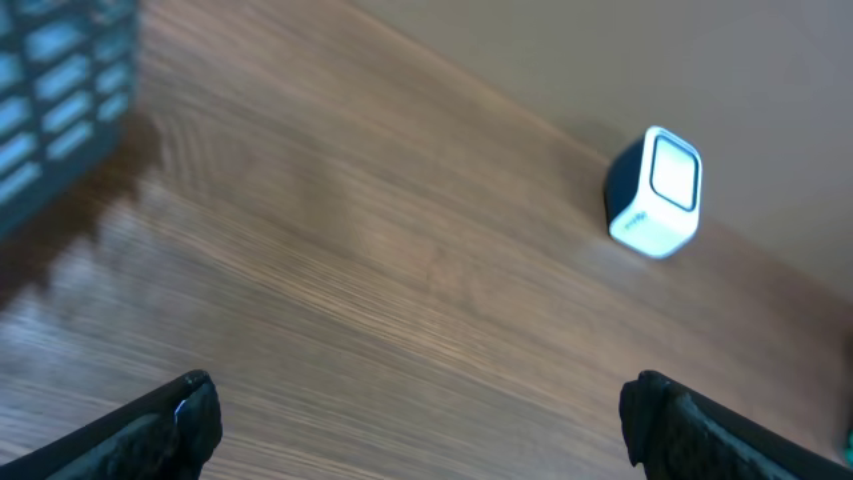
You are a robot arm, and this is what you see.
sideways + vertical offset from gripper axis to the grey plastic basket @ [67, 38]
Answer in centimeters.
16.1 left and 7.0 up
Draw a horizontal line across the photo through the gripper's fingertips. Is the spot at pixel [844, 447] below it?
yes
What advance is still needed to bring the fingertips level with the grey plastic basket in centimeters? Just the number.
14.1
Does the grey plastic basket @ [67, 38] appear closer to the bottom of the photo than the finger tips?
no
